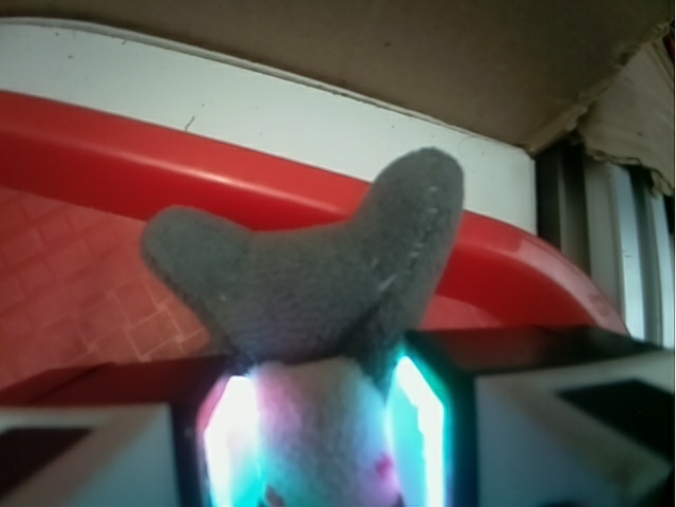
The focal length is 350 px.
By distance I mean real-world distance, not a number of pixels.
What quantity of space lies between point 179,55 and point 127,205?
0.051 meters

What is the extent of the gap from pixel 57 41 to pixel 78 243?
6.4 centimetres

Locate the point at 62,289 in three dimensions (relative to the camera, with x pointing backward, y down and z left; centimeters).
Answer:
(-7.5, 0.7, 5.8)

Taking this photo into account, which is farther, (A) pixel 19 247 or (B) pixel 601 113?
(B) pixel 601 113

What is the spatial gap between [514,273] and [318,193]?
5.1 centimetres

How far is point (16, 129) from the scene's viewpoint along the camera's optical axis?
68 millimetres

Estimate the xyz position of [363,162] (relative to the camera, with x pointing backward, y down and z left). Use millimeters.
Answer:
(-103, -29, -13)

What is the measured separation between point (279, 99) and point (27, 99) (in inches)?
2.46

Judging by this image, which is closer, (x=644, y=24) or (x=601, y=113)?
(x=644, y=24)

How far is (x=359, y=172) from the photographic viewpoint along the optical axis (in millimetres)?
102

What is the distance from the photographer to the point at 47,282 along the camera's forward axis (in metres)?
0.075

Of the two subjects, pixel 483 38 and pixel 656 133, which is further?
pixel 656 133

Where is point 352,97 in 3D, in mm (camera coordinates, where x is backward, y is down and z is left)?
(-108, -50, -10)

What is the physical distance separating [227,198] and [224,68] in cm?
5.0

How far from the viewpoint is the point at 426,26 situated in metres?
0.086

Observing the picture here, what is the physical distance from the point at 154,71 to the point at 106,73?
1.3 cm

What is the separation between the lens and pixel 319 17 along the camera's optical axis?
87mm

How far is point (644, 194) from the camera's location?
0.103 metres

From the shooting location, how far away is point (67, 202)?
3.14 inches

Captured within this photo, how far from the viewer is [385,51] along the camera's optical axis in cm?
9.4

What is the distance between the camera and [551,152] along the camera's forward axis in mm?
117
